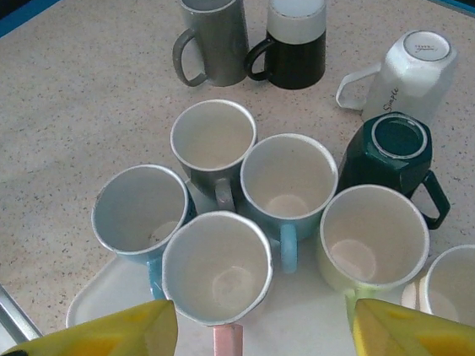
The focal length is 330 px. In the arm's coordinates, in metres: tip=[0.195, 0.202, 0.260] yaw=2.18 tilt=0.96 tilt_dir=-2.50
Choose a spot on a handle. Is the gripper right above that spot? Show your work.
Handle: pixel (227, 335)
Where the gripper would land: (276, 355)
Error right in the image ≈ -0.033 m
Error up in the image ≈ 0.009 m
Image right, in the arm's axes = (cos(yaw), sin(yaw)) = (cos(2.18), sin(2.18)) = (-0.572, 0.820)
Image up, in the arm's axes = (-sin(yaw), cos(yaw)) = (-0.820, -0.572)
Move = error right · image right + error up · image up = -0.033 · (-0.572, 0.820) + 0.009 · (-0.820, -0.572) = (0.011, -0.032) m
Target = tip + move = (0.195, 0.202) + (0.011, -0.032) = (0.206, 0.170) m
Distance to move = √(0.011² + (-0.032)²) = 0.034 m
Lined up (within 0.02 m)? 0.034 ≥ 0.02, so no
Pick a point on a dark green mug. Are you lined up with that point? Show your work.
Dark green mug: pixel (388, 153)
Where the gripper would land: (276, 355)
Error right in the image ≈ 0.100 m
Error up in the image ≈ 0.146 m
Image right, in the arm's axes = (cos(yaw), sin(yaw)) = (cos(2.18), sin(2.18)) = (-0.572, 0.820)
Image up, in the arm's axes = (-sin(yaw), cos(yaw)) = (-0.820, -0.572)
Move = error right · image right + error up · image up = 0.100 · (-0.572, 0.820) + 0.146 · (-0.820, -0.572) = (-0.177, -0.002) m
Target = tip + move = (0.195, 0.202) + (-0.177, -0.002) = (0.018, 0.200) m
Distance to move = √((-0.177)² + (-0.002)²) = 0.177 m
Lined up (within 0.02 m)? 0.177 ≥ 0.02, so no
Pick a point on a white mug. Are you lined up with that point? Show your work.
White mug: pixel (412, 80)
Where the gripper would land: (276, 355)
Error right in the image ≈ 0.146 m
Error up in the image ≈ 0.243 m
Image right, in the arm's axes = (cos(yaw), sin(yaw)) = (cos(2.18), sin(2.18)) = (-0.572, 0.820)
Image up, in the arm's axes = (-sin(yaw), cos(yaw)) = (-0.820, -0.572)
Move = error right · image right + error up · image up = 0.146 · (-0.572, 0.820) + 0.243 · (-0.820, -0.572) = (-0.283, -0.019) m
Target = tip + move = (0.195, 0.202) + (-0.283, -0.019) = (-0.088, 0.183) m
Distance to move = √((-0.283)² + (-0.019)²) = 0.284 m
Lined up (within 0.02 m)? 0.284 ≥ 0.02, so no
